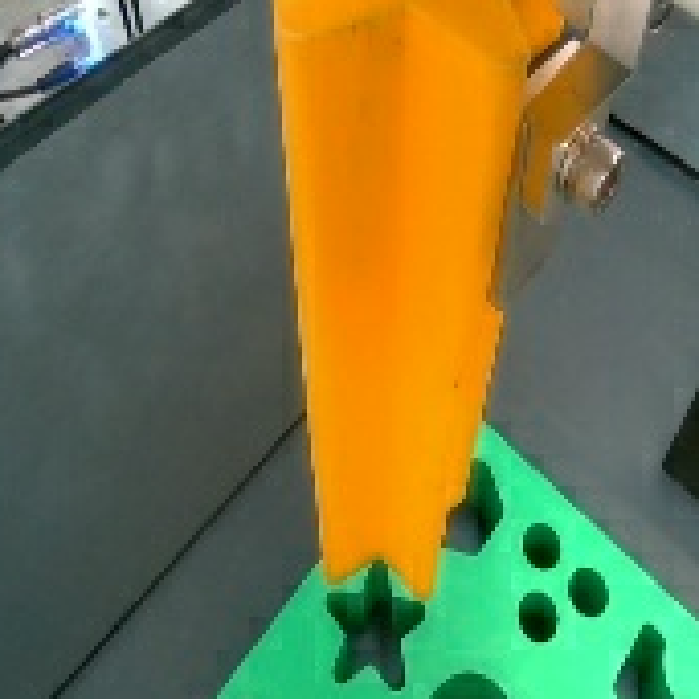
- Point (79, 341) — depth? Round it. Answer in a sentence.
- From where the picture was taken, point (79, 341) is about 0.40 meters away.
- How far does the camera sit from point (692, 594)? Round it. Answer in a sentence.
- The range from the camera to point (692, 594) is 0.40 meters.
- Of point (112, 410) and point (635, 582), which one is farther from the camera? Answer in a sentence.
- Depth comparison of point (635, 582) and point (112, 410): the farther is point (112, 410).
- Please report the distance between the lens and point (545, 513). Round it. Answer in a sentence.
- Point (545, 513) lies at roughly 0.38 meters from the camera.
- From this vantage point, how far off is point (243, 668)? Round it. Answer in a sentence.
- From where the picture was taken, point (243, 668) is about 0.35 meters away.
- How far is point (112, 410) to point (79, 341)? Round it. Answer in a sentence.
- The 3D distance between point (112, 410) and point (79, 341) comes to 0.04 meters.
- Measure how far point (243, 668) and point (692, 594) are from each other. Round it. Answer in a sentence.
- The 3D distance between point (243, 668) and point (692, 594) comes to 0.28 meters.
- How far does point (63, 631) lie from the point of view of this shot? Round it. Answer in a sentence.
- Measured from the camera, point (63, 631) is 0.40 meters away.
